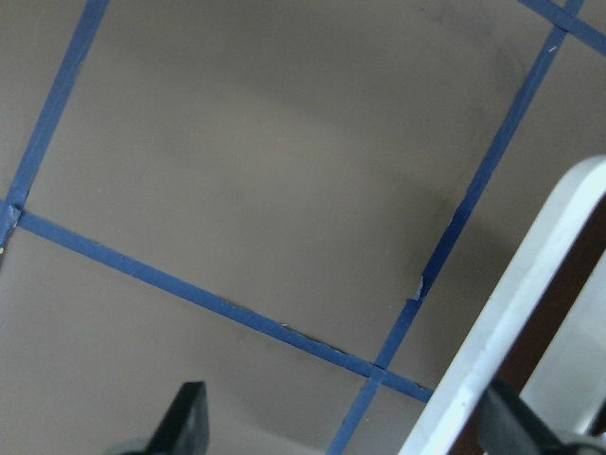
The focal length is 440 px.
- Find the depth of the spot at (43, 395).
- approximately 10.5 in
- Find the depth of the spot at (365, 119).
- approximately 10.2 in
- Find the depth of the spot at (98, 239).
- approximately 10.0 in
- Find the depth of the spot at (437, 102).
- approximately 10.3 in
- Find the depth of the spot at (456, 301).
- approximately 11.2 in
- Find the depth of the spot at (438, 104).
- approximately 10.3 in
